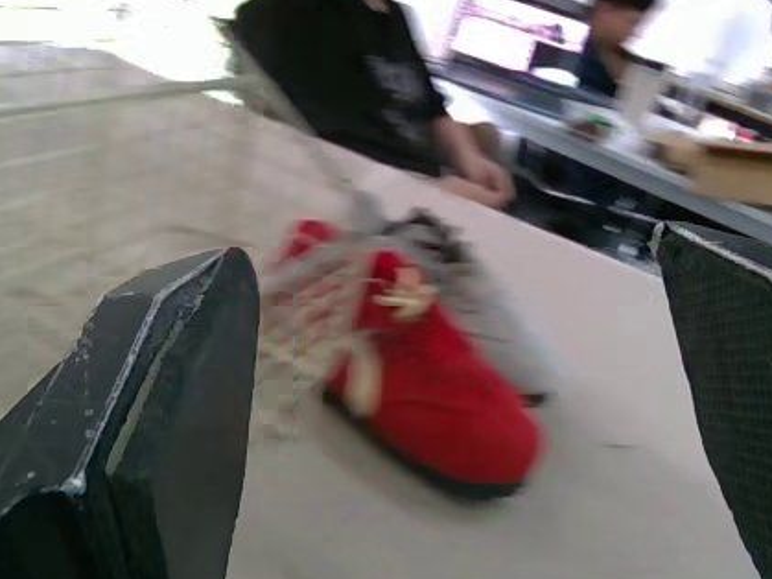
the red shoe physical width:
6 cm
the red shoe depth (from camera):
33 cm
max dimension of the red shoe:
10 cm
